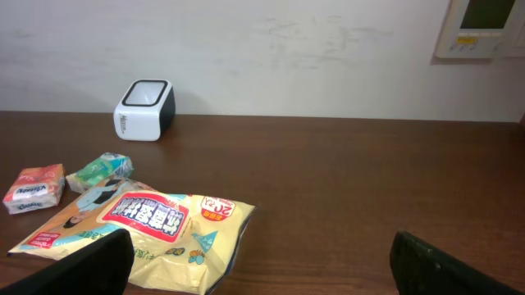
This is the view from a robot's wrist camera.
(1) Robot self-check: advance 10 inches in gripper direction; still short of the cream snack bag at (184, 228)?
Solution: no
(2) so is the cream snack bag at (184, 228) left of the tool tip or what
Solution: yes
